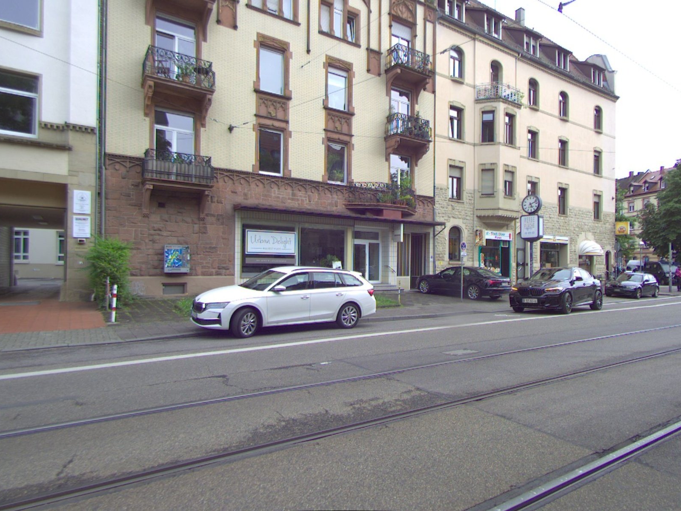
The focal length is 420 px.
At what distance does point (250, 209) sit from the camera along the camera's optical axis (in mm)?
18007

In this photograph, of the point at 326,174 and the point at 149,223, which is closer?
the point at 149,223

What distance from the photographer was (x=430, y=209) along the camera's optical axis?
23.8 metres

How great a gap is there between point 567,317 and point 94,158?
16.4m

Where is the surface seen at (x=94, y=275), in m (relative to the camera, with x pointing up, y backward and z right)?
(-0.60, -13.33, -7.77)

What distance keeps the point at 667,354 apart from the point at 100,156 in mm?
16985

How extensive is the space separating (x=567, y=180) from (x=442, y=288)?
1709cm

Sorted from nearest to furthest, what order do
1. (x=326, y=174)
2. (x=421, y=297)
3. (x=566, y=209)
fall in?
(x=421, y=297), (x=326, y=174), (x=566, y=209)

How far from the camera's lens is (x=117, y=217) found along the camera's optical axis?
50.2ft

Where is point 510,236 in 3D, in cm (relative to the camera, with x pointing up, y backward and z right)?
(120, -2760, 1128)

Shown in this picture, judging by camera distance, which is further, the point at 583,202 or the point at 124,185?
the point at 583,202

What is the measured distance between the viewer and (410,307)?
14.3 m

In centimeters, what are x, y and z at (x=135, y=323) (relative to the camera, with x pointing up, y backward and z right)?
(-154, -994, -484)

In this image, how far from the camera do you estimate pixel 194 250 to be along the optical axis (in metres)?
16.8

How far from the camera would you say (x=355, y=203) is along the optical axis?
67.6ft

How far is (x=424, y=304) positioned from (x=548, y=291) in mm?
4323

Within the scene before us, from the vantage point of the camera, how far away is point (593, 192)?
112 feet

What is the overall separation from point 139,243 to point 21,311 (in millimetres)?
5136

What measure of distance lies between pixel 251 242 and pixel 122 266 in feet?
17.8

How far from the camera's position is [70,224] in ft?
47.2

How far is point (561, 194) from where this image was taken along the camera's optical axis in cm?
3151

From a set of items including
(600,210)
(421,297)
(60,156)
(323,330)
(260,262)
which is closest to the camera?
(323,330)

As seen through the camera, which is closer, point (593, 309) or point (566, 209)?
point (593, 309)
